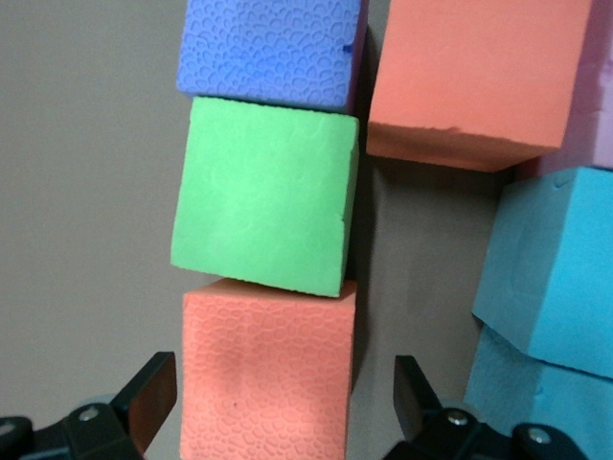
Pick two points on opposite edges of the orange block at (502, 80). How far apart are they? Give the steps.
Actual span ≈ 5.8 cm
Opposite edges: (380, 62), (572, 91)
Span in pixels = √((572 − 380)² + (91 − 62)²) = 194 px
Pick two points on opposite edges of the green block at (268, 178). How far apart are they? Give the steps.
Actual span ≈ 5.7 cm
Opposite edges: (254, 280), (279, 108)
Span in pixels = √((279 − 254)² + (280 − 108)²) = 174 px
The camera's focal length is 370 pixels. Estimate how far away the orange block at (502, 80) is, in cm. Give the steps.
Depth = focal length × actual span / span in pixels = 370 × 5.8 / 194 = 11.1 cm
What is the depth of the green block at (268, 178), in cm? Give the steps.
Depth = focal length × actual span / span in pixels = 370 × 5.7 / 174 = 12.1 cm
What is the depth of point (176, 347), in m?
0.19
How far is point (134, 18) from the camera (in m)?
0.19
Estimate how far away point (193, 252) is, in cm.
12.7
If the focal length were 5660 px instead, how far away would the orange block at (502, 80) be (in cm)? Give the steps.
Depth = focal length × actual span / span in pixels = 5660 × 5.8 / 194 = 169.2 cm
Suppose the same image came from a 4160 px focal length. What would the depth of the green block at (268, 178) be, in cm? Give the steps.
Depth = focal length × actual span / span in pixels = 4160 × 5.7 / 174 = 136.3 cm
